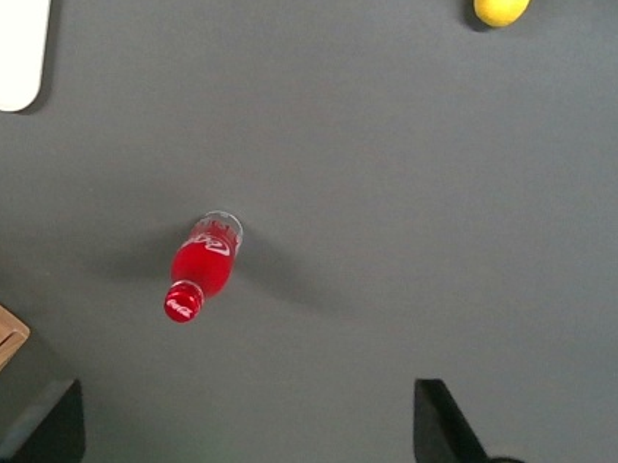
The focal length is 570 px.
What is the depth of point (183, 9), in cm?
56.3
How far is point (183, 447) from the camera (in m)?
0.69
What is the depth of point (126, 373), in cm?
66.7
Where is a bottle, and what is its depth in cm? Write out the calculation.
Pixel: (203, 262)
Edge pixels: (176, 254), (227, 279)
Size in the image = √((227 - 176)² + (279 - 254)²) = 57 px
Physical size ≈ 5.1 cm
Distance = focal length · physical size / size in the image = 570 · 5.1 / 57 = 51.0 cm
